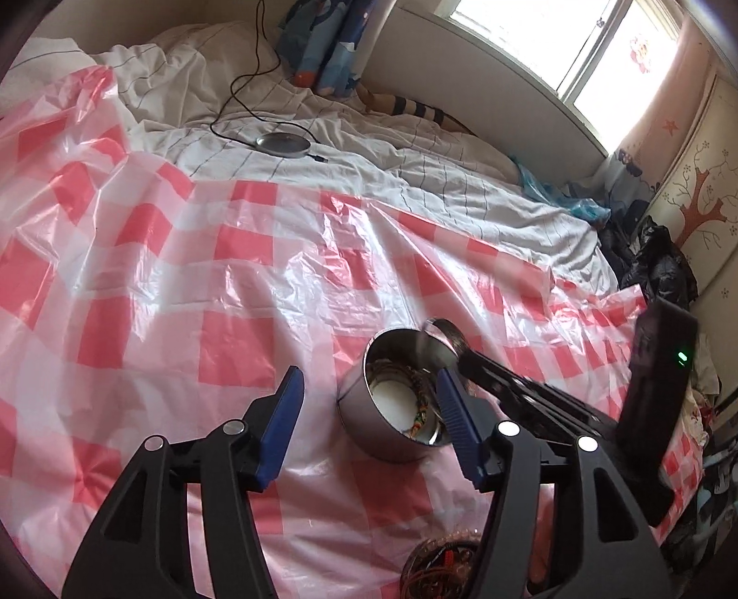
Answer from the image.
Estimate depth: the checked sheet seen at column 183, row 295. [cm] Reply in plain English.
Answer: I'd estimate 19.2 cm.
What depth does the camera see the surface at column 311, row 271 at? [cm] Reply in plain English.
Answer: Approximately 27.2 cm.
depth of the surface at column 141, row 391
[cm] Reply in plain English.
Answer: Its depth is about 13.3 cm.
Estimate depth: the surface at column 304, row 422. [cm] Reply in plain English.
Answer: Looks like 18.4 cm.
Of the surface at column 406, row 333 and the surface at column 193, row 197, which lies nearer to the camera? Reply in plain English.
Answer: The surface at column 406, row 333, it seems.
